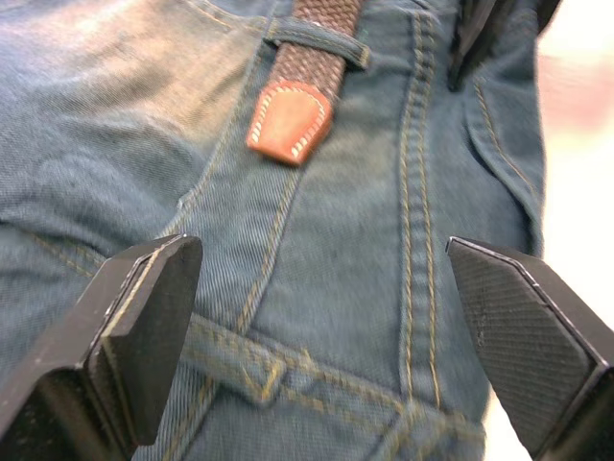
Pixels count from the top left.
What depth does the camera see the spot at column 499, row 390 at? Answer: 3.0 inches
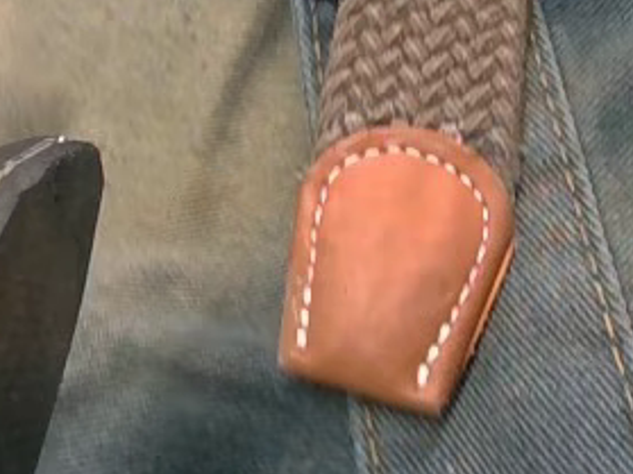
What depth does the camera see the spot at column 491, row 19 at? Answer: 4.4 inches
